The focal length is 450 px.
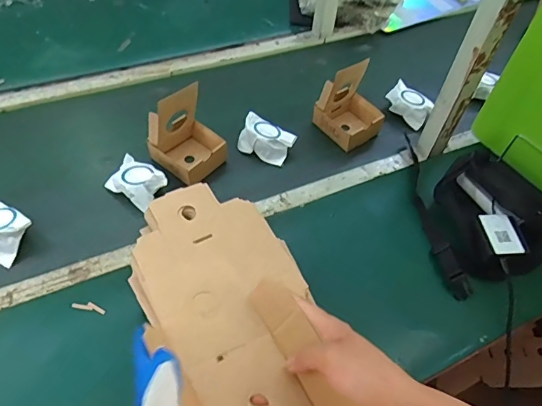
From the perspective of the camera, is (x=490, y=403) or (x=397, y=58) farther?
(x=490, y=403)

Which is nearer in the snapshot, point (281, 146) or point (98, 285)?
point (98, 285)

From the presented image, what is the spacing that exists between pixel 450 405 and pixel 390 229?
552mm

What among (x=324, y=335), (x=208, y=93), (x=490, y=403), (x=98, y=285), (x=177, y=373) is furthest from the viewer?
(x=490, y=403)

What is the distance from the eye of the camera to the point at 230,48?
1106 millimetres

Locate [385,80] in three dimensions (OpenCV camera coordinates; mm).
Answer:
(280, -299, 1080)

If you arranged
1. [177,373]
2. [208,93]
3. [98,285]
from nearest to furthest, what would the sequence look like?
1. [177,373]
2. [98,285]
3. [208,93]

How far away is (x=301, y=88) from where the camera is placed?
3.508 feet

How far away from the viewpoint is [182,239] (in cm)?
65.3

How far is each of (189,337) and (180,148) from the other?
53.2 cm

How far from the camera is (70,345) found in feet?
2.095

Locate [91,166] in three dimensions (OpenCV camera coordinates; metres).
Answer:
(-0.398, -0.081, 1.011)

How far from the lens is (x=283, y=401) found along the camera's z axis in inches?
15.91

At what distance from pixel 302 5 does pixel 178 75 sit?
16.66 inches

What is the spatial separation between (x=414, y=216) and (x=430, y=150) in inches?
5.28

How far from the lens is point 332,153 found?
0.915 metres

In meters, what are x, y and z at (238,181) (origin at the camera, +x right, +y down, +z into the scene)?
(-0.062, -0.042, 0.873)

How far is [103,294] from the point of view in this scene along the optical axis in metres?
0.679

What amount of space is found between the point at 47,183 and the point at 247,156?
441mm

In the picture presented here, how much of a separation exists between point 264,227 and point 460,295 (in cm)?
33.3

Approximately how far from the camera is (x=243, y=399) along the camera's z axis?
0.397 m

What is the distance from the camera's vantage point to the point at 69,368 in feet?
2.042

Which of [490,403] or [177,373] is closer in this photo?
[177,373]
